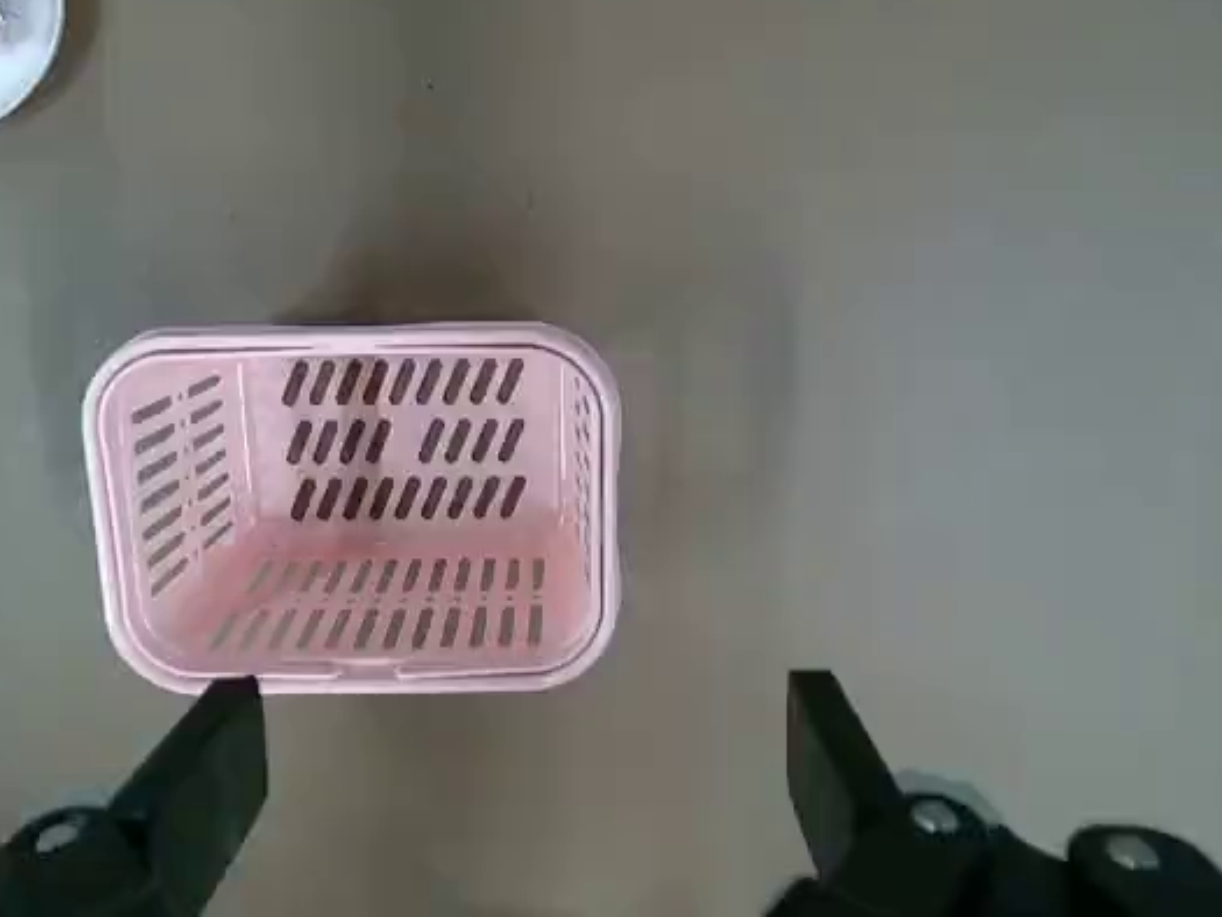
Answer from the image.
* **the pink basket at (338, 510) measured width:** 191 mm.
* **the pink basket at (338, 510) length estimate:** 273 mm.
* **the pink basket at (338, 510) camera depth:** 625 mm.
